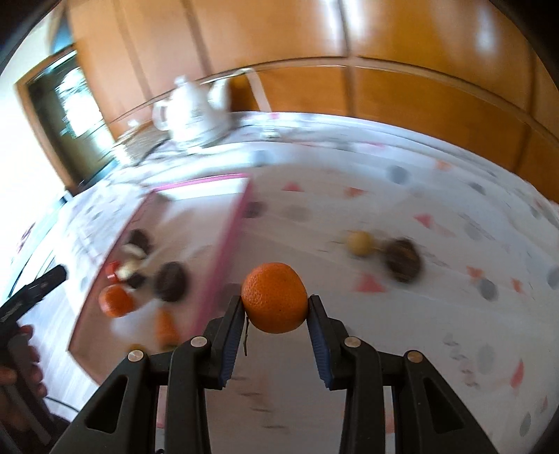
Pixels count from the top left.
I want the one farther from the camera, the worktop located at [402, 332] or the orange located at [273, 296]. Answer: the worktop
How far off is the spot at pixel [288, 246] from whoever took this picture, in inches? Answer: 8.9 in
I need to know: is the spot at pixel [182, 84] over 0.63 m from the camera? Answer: no
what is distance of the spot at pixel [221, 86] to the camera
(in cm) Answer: 36.9 cm
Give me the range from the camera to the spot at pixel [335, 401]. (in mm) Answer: 125 mm
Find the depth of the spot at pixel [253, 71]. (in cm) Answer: 38.0 cm
